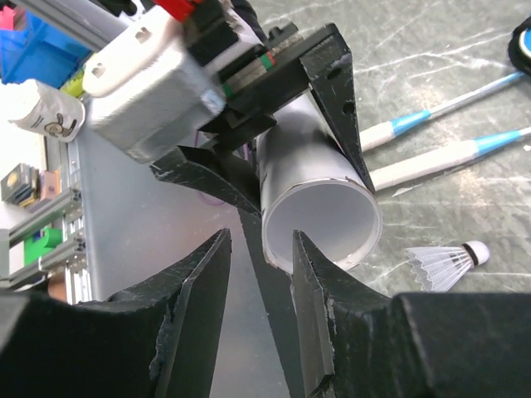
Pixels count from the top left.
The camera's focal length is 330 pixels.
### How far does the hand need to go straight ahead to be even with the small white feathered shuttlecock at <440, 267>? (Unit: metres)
0.080 metres

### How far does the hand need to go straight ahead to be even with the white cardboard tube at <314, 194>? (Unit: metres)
0.032 metres

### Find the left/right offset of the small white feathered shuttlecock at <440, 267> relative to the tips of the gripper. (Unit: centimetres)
right: 18.0 centimetres

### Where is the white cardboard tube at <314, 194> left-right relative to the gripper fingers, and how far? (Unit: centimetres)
right: 2.8 centimetres

